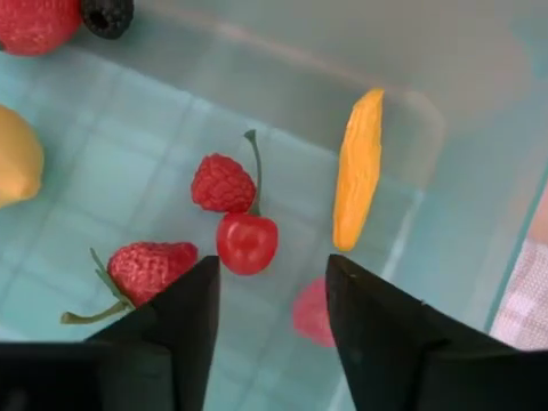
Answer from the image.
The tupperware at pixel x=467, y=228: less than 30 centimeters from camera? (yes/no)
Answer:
Yes.
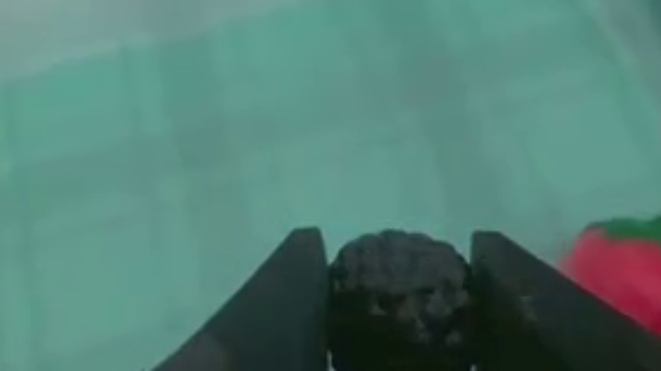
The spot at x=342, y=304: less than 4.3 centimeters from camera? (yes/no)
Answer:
No.
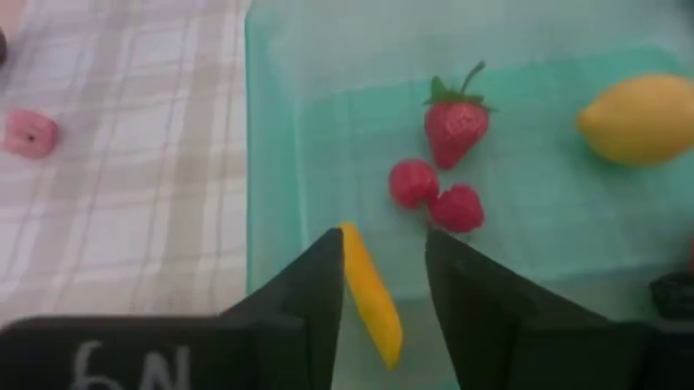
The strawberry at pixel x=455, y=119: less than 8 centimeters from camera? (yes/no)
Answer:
No.
